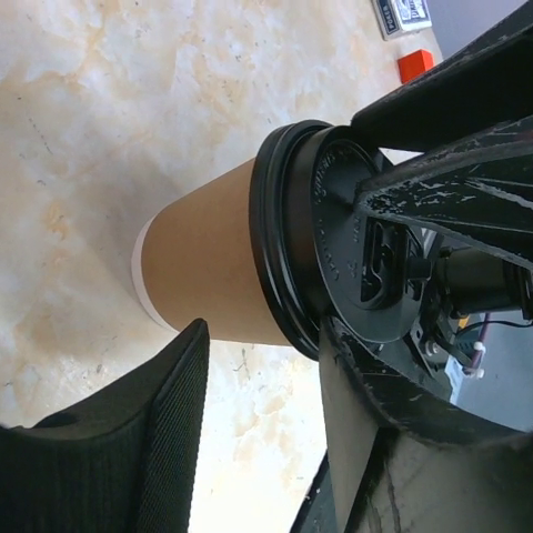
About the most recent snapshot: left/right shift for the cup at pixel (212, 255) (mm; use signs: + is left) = 17
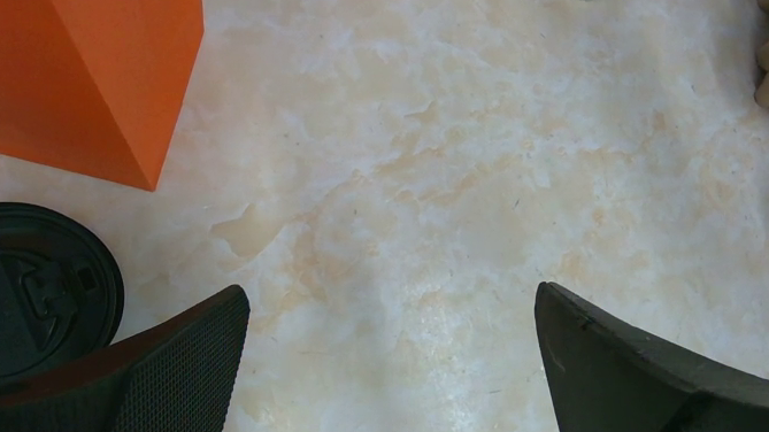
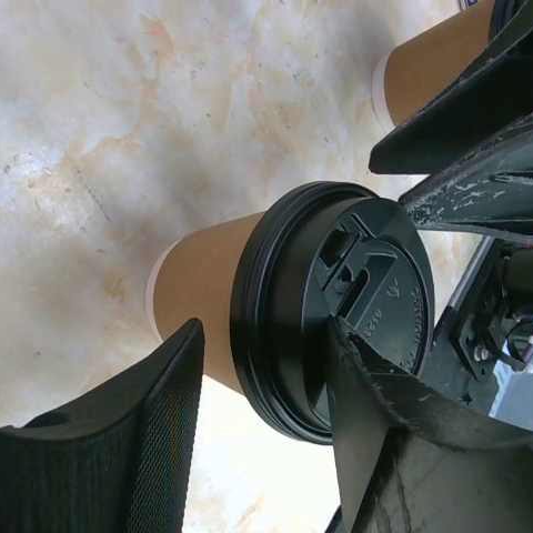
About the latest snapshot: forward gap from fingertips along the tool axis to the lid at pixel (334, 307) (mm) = 5
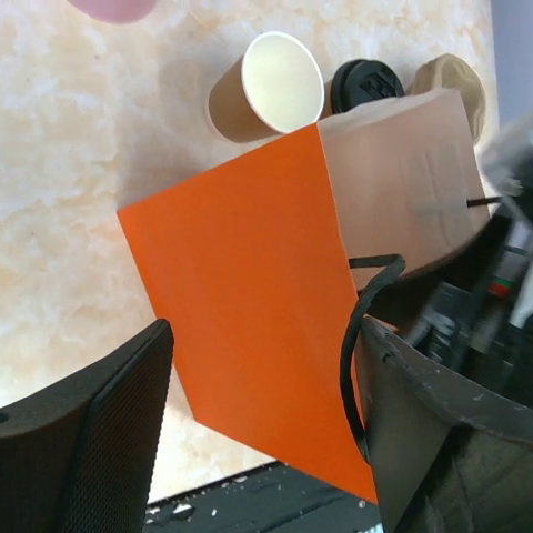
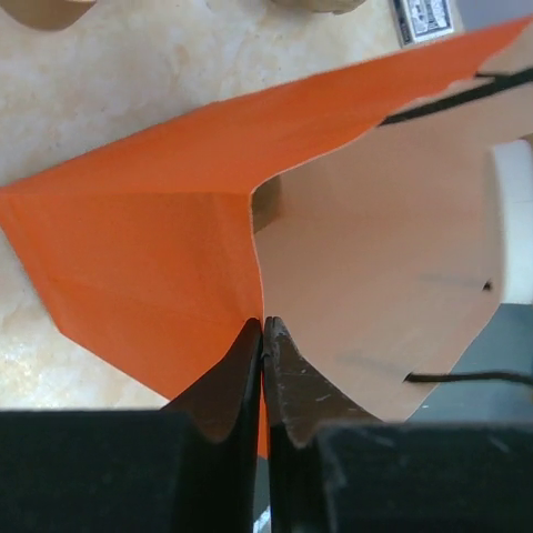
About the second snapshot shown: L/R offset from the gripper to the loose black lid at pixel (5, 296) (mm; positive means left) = 180
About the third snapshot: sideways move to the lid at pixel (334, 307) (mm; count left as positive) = -22
